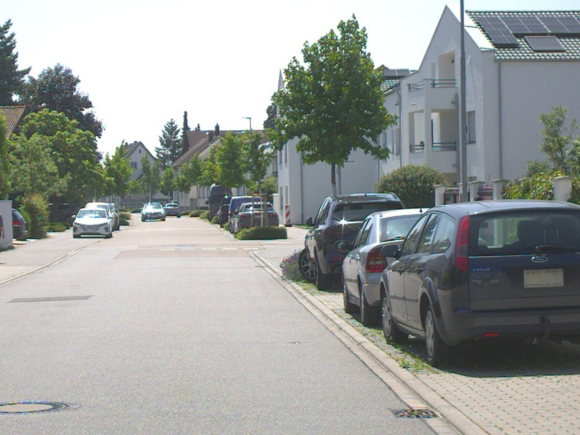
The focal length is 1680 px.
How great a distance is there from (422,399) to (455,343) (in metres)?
1.10

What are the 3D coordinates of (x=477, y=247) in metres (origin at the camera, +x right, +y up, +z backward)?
(1.67, -0.26, -14.94)

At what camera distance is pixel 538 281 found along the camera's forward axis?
14.7 meters

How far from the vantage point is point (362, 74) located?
34.7 metres

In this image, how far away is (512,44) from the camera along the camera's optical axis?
73872 millimetres

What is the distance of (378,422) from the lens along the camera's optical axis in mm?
12400

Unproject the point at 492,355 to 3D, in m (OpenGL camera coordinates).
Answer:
(1.85, -1.26, -15.36)

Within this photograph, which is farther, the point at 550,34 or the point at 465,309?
the point at 550,34

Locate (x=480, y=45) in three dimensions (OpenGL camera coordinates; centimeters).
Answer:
(841, 755, -7442)

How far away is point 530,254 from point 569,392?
9.39ft

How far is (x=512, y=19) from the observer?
77.6 m

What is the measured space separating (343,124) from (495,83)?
38.3 metres

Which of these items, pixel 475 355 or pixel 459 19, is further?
pixel 459 19

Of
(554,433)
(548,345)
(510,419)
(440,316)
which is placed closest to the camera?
(554,433)

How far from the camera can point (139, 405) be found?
13223 mm

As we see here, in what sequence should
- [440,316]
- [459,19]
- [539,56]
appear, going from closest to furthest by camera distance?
[440,316] → [539,56] → [459,19]

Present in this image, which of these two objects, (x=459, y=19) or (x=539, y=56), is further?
(x=459, y=19)

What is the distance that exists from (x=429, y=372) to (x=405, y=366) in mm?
737

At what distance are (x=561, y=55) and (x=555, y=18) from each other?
18.5 ft

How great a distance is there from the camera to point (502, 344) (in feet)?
47.6

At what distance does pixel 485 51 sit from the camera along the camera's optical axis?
73.8 m

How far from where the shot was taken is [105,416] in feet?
41.3

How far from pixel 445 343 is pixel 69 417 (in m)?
4.07
